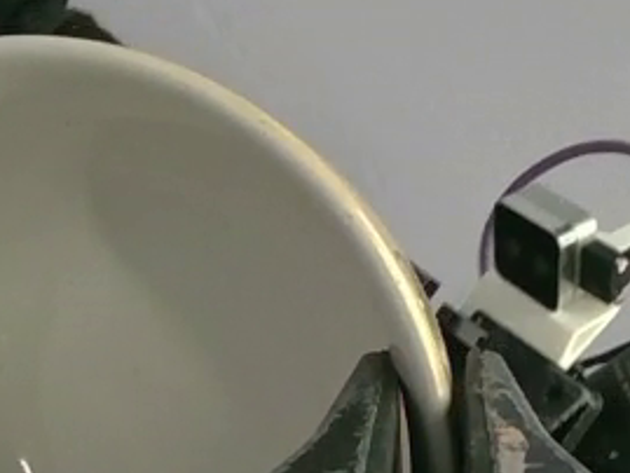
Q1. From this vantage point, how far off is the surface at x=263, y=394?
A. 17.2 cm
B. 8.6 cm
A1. A

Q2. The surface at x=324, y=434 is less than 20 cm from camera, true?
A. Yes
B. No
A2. A

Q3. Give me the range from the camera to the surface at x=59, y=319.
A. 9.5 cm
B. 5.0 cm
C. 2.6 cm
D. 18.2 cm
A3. D

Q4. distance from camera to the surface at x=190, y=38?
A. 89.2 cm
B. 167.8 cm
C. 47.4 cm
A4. A

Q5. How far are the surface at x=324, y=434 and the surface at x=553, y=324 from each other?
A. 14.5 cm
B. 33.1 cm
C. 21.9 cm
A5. B

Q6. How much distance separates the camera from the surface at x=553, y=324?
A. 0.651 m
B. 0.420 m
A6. B

